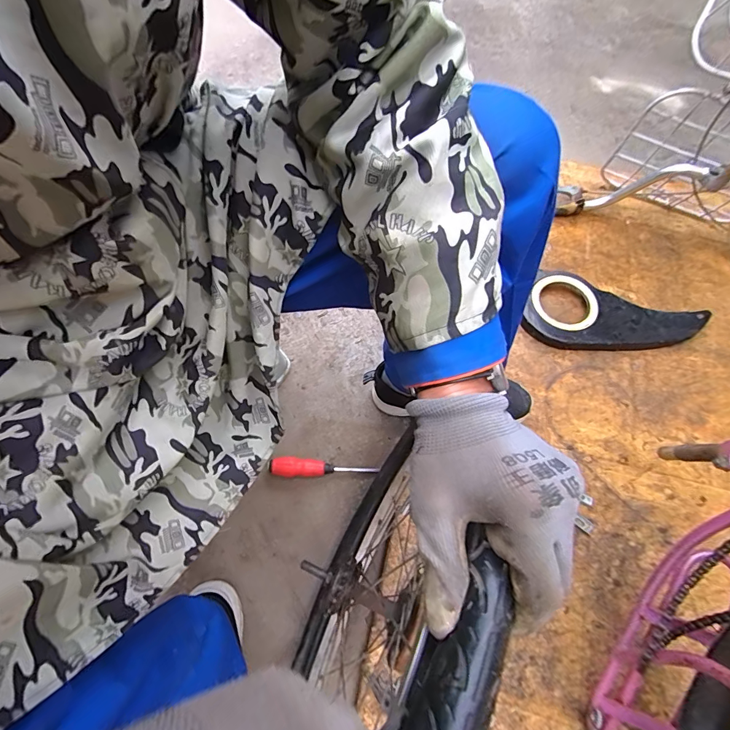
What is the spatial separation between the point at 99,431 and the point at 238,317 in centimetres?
14.7

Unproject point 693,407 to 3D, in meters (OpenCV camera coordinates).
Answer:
(0.614, 0.079, 0.721)

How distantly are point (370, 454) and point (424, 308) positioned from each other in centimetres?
49.8

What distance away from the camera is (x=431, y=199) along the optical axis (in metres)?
0.237

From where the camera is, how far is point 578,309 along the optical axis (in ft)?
2.630

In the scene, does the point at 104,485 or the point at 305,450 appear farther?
the point at 305,450

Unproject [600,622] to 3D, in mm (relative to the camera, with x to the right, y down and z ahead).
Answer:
(355, 389, 583)

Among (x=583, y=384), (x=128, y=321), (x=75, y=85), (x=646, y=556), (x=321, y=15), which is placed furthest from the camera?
(x=583, y=384)

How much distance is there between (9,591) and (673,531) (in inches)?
33.10

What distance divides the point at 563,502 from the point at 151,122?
332 mm

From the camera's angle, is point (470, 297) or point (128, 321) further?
point (128, 321)

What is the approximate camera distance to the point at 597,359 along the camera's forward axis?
0.755 metres

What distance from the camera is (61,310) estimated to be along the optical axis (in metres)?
0.274

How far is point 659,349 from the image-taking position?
2.506 ft

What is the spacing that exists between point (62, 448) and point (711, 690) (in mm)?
698

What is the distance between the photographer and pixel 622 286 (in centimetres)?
83.5

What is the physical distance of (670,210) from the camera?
0.913 metres

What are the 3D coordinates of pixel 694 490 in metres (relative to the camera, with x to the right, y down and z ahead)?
(0.565, 0.215, 0.661)

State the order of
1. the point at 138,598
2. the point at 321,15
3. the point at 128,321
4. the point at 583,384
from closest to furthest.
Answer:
the point at 321,15 → the point at 128,321 → the point at 138,598 → the point at 583,384

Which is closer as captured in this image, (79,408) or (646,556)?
(79,408)

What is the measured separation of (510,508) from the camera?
0.638 feet

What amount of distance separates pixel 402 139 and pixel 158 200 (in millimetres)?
172

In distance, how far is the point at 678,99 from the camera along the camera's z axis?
1.015 meters
